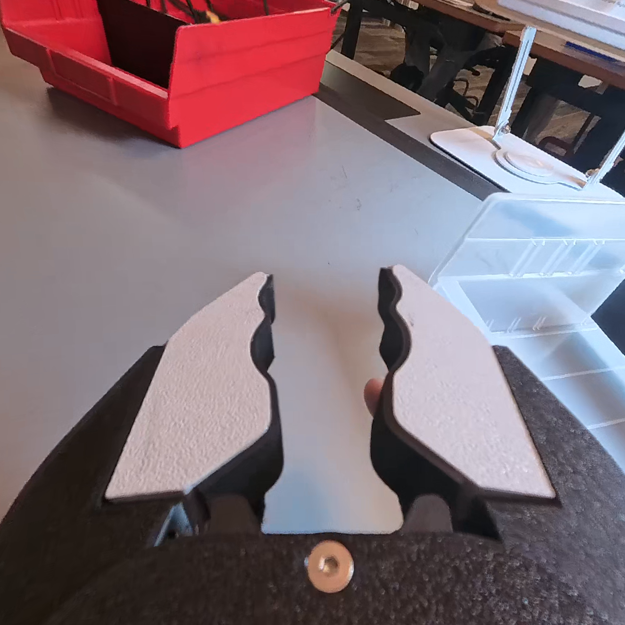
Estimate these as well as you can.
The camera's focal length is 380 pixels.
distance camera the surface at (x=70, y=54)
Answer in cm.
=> 34.2 centimeters
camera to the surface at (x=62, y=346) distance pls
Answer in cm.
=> 21.0 centimeters
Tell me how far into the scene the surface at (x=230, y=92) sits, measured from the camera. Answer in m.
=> 0.374 meters
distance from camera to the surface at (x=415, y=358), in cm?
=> 8.8 centimeters
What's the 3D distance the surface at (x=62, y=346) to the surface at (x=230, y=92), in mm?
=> 293 millimeters
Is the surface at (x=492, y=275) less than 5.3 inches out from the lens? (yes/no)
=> no
